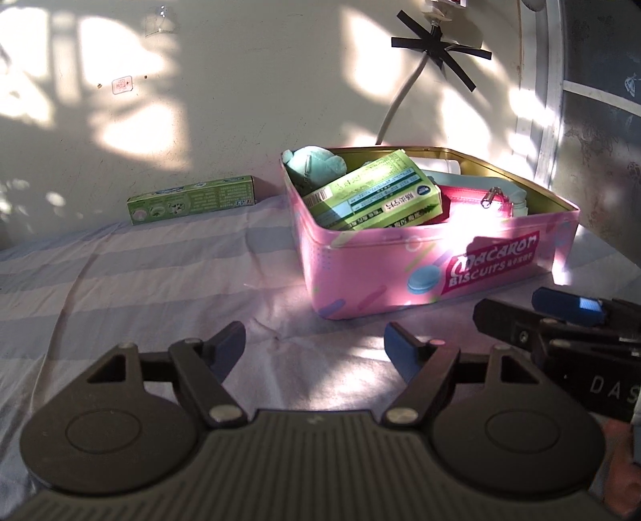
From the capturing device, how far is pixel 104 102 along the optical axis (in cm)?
31.6

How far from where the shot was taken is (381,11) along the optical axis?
1.123 feet

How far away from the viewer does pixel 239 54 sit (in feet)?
1.12

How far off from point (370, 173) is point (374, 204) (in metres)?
0.04

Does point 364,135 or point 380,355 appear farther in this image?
point 364,135

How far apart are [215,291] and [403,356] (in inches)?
7.16

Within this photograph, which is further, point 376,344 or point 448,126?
point 448,126

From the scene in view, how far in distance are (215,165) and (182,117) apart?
0.09 metres

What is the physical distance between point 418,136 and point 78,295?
55.6 centimetres

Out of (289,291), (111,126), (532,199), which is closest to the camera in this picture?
(289,291)

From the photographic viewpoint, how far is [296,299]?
0.24 m

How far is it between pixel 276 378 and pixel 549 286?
0.27 m

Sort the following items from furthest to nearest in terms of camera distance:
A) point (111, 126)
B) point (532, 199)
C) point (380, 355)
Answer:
point (111, 126) → point (532, 199) → point (380, 355)

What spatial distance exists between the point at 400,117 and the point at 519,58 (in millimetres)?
357

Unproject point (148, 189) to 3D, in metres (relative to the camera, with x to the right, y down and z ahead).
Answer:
(-0.258, -0.107, 0.410)

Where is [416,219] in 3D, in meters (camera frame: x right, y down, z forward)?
(0.084, -0.032, 0.235)

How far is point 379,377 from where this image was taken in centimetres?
17.2

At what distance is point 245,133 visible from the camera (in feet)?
1.34

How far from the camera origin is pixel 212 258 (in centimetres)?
29.6

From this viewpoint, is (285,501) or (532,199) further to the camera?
(532,199)

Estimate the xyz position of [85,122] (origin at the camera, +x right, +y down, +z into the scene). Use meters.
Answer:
(-0.347, -0.206, 0.319)

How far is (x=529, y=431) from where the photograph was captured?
0.145 feet

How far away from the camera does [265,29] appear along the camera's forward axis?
33.0cm
